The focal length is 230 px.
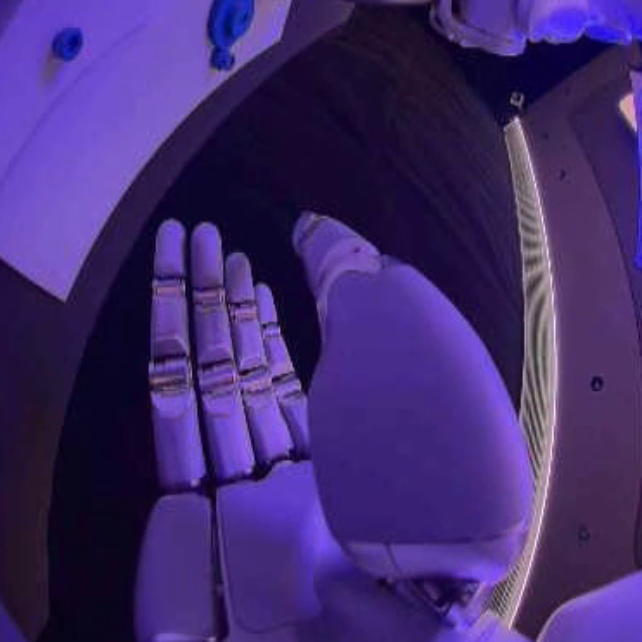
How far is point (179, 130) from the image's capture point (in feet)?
0.652

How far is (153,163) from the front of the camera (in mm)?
187

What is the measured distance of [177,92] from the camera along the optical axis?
158mm

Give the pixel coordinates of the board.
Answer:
(82, 134)

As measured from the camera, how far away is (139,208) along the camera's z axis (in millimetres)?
204

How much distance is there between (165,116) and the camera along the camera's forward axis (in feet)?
0.537

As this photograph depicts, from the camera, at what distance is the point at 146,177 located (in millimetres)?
188

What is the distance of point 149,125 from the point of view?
0.149 metres
